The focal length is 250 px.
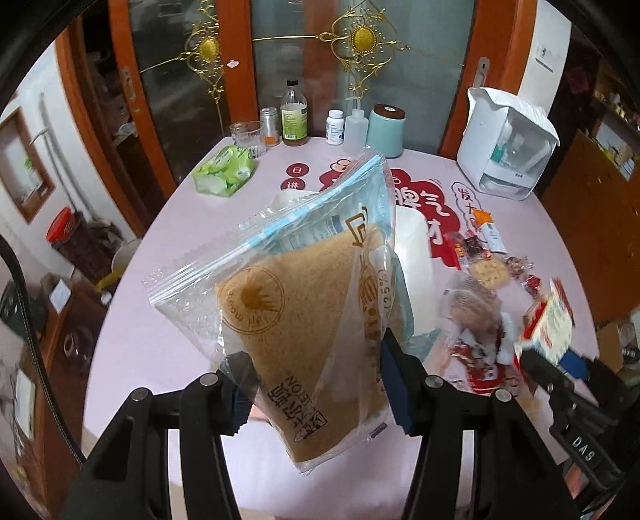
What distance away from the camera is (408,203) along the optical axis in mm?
521

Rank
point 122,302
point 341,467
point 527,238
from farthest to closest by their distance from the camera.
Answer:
point 527,238 → point 122,302 → point 341,467

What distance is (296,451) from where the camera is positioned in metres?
0.091

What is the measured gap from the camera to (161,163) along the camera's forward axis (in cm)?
82.6

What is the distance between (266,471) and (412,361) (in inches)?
11.45

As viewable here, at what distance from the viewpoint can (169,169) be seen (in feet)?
2.836

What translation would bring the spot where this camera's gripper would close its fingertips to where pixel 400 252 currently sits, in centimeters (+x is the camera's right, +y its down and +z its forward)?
(15.0, -6.8, 30.3)

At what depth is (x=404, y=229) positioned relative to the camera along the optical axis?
40.7 cm

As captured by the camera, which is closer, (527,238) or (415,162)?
(527,238)

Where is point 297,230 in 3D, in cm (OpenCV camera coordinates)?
(-0.8, -1.6, 9.3)

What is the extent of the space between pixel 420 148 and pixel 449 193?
10.33 inches

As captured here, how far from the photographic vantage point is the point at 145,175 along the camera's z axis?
103.6cm

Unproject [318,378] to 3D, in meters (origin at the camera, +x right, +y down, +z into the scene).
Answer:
(0.000, 0.043, 0.093)

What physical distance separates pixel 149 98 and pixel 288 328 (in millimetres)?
1028

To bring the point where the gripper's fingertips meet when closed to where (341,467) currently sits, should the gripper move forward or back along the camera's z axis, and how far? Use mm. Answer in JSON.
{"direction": "forward", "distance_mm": 115}

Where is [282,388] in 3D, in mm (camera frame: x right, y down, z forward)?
(-14, 45, 86)

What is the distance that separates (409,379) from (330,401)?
0.038 meters

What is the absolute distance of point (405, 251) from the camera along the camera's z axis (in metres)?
0.429

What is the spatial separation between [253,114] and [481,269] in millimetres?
740

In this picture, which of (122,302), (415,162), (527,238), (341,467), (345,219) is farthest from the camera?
(415,162)

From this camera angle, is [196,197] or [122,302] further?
[196,197]

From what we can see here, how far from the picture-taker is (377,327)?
0.341 feet

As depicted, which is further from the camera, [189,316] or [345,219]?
[345,219]

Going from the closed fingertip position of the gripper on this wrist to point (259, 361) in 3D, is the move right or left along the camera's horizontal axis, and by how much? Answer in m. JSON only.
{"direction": "left", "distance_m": 0.021}

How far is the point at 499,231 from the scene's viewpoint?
492mm

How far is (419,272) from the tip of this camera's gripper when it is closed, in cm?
26.8

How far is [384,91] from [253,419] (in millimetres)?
828
